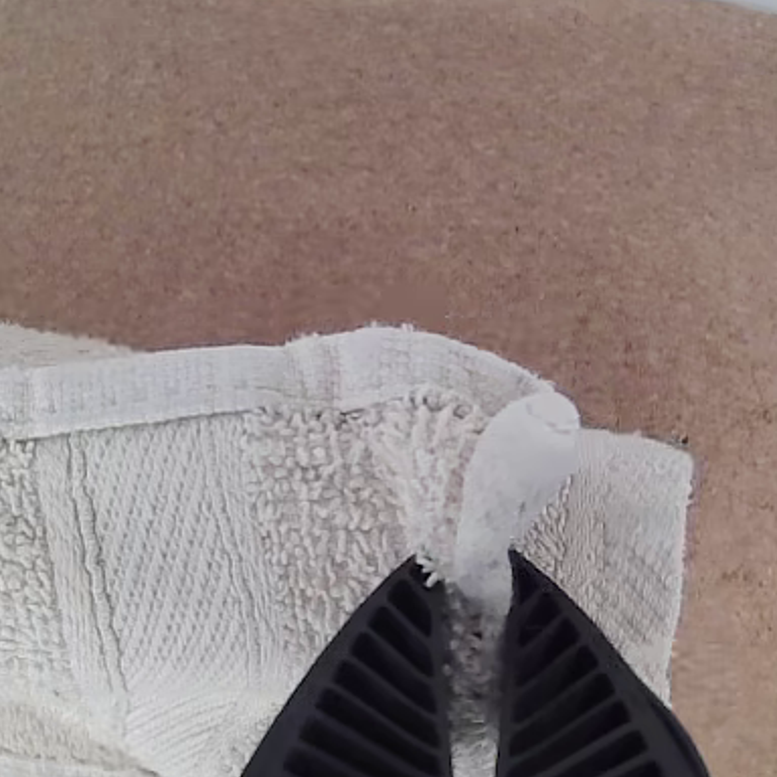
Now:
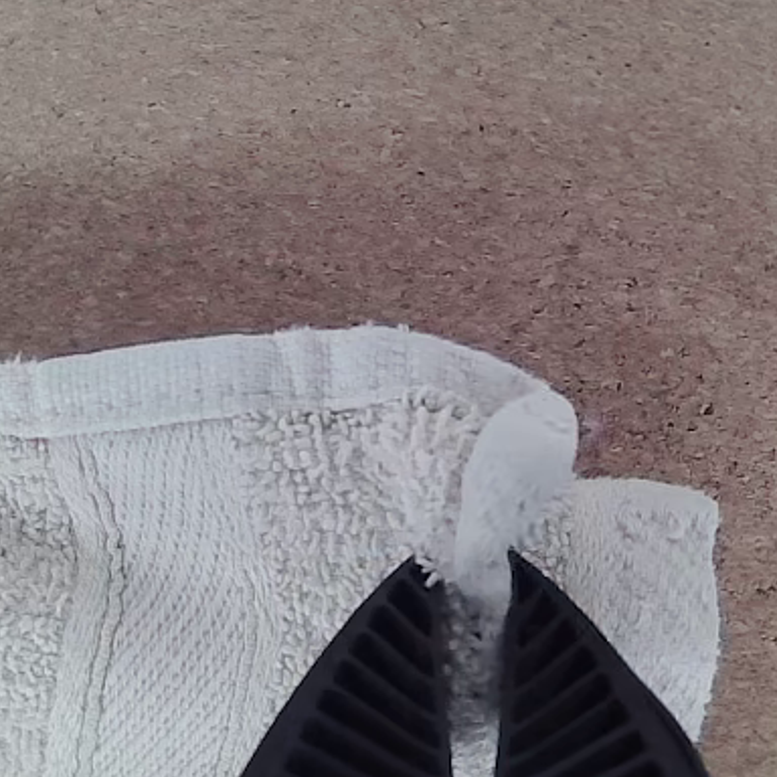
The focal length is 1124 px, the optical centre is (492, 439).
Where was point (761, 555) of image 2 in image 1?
[726, 549]
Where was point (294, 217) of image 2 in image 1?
[379, 292]
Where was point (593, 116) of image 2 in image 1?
[603, 221]
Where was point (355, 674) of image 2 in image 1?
on the gripper
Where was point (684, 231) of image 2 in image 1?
[670, 308]
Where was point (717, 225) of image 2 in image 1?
[695, 304]
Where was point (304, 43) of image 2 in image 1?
[387, 160]
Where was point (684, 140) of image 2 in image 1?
[672, 240]
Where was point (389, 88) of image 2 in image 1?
[451, 197]
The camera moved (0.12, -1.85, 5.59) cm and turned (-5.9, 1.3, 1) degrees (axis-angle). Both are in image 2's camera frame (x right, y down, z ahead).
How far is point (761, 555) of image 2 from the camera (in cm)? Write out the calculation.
Same point in image 1: (726, 549)
Lens distortion: too large to triangulate
Depth ≈ 16.1 cm
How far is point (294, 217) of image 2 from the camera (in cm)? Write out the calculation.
Same point in image 1: (379, 292)
Lens distortion: too large to triangulate
Depth ≈ 16.3 cm
